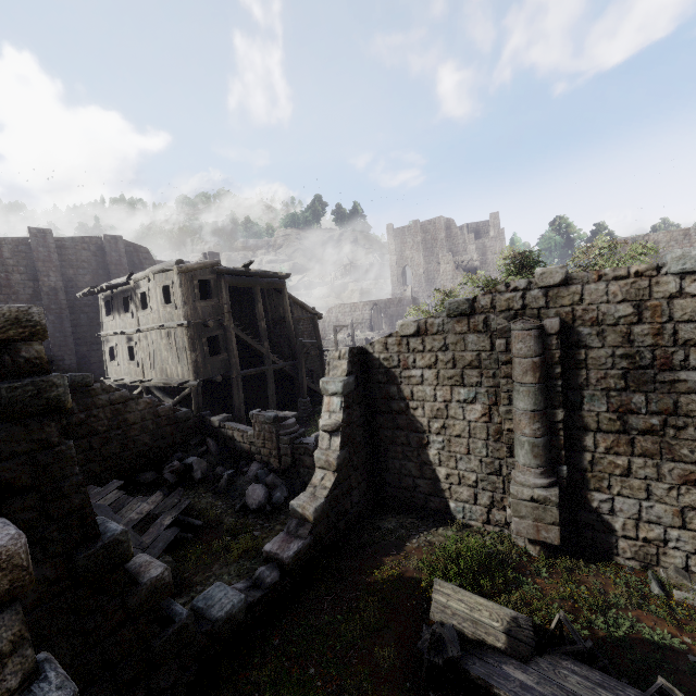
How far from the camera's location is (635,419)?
24.3 ft

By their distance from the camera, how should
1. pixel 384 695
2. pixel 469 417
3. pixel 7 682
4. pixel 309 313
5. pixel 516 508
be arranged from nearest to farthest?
pixel 7 682, pixel 384 695, pixel 516 508, pixel 469 417, pixel 309 313

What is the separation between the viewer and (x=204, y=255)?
37.1m

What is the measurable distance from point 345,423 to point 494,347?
4.49m

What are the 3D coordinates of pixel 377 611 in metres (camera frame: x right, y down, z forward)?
(0.61, 5.36, 7.08)

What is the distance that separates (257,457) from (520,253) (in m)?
13.2

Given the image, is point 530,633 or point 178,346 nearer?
point 530,633

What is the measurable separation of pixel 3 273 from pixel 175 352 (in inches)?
652

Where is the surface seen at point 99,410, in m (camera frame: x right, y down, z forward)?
(-9.20, 2.32, 12.89)

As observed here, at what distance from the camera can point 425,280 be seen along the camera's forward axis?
65.8m

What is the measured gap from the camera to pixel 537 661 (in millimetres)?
5426

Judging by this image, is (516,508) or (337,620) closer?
(337,620)

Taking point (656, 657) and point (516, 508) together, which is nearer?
point (656, 657)

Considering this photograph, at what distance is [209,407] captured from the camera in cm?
1956

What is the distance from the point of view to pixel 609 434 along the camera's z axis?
303 inches

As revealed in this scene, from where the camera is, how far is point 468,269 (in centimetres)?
5972

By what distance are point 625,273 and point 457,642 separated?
762 centimetres

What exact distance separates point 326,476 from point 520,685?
5.67 m

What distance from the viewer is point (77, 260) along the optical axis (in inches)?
1020

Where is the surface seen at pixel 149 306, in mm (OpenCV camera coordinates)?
(-10337, -2181, 18125)

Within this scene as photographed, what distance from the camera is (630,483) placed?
24.9 ft

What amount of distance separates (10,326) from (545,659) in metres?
8.94

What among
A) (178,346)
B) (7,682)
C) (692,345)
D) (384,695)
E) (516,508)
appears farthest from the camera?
(178,346)
